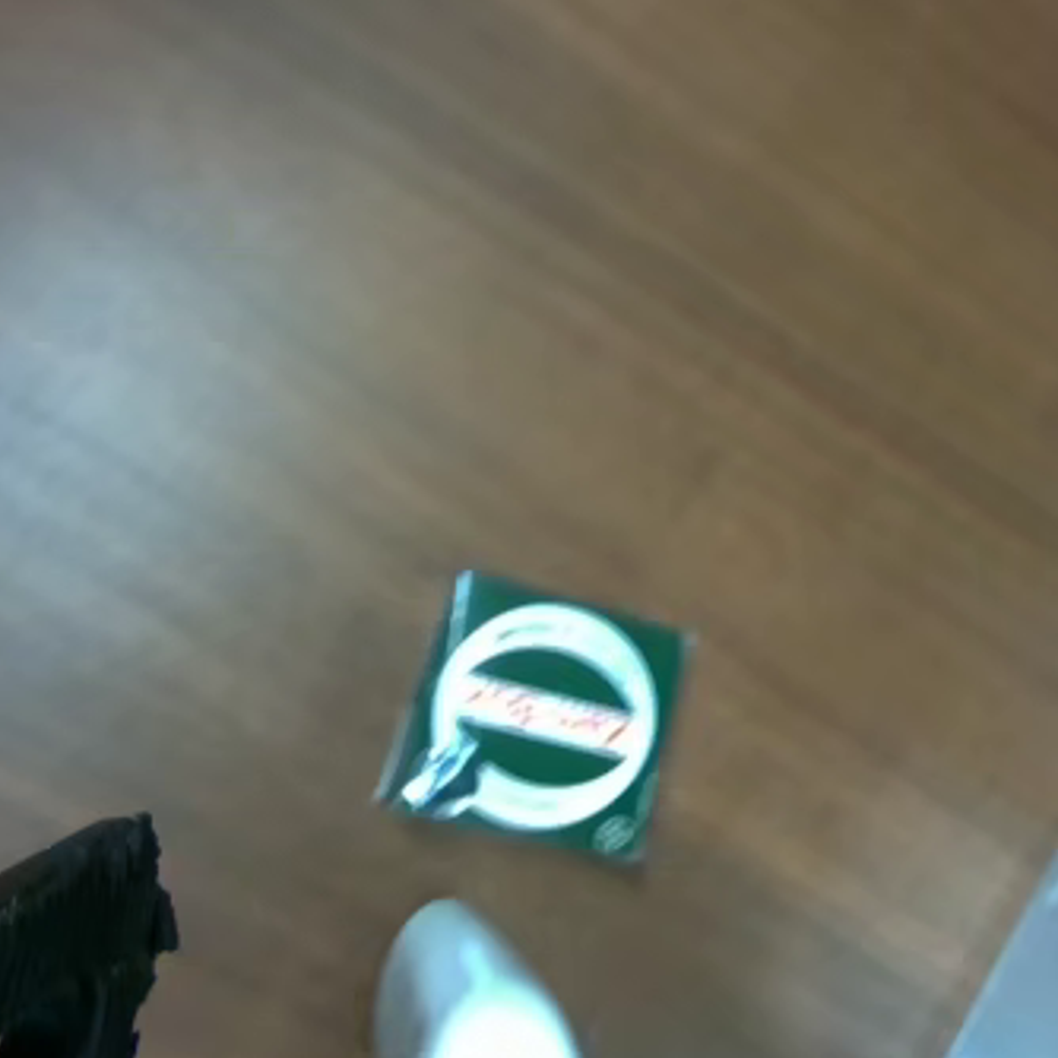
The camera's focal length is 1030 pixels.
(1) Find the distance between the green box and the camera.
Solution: 0.258 meters
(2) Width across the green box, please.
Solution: 0.064 meters
